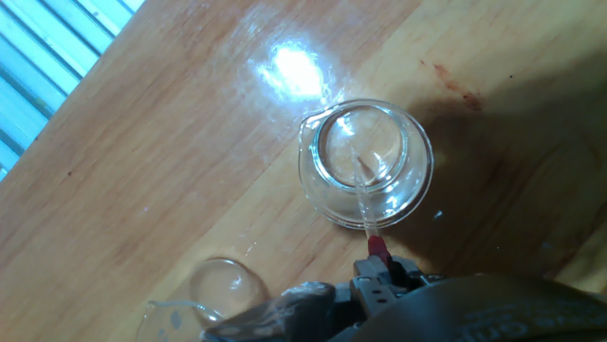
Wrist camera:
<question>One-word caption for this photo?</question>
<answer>Glassware</answer>
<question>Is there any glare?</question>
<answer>Yes, there is a bright white patch of glare on the tabletop.</answer>
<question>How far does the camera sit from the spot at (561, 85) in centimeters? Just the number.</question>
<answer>33.6</answer>
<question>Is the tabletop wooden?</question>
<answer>Yes, the tabletop looks like light brown wood.</answer>
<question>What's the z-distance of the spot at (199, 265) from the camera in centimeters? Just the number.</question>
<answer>38.4</answer>
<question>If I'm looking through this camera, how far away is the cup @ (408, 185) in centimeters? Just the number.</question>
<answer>31.0</answer>
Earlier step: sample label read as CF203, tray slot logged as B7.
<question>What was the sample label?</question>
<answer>The sample label was CF203.</answer>
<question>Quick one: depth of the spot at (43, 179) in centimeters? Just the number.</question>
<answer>38.2</answer>
